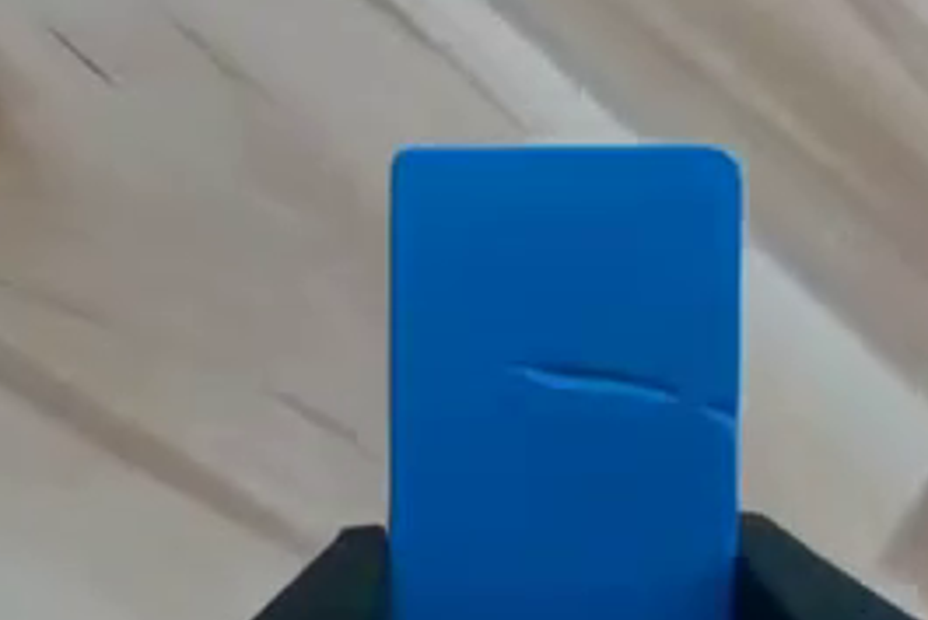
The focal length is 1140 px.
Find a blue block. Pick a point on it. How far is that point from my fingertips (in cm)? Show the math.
Where the fingertips would meet: pixel (544, 571), depth ≈ 10.9 cm
Blue block: pixel (565, 246), depth ≈ 9.2 cm
Forward = object depth − fingertip depth = 9.2 − 10.9 = -1.7 cm
Right of the fingertips ≈ 0.0 cm
Down from the fingertips ≈ -2.9 cm
Distance = √(forward² + right² + down²) = √((-1.7)² + 0.0² + (-2.9)²) = 3.4 cm
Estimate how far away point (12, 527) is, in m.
0.181
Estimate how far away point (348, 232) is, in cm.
18.7
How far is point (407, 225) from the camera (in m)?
0.092
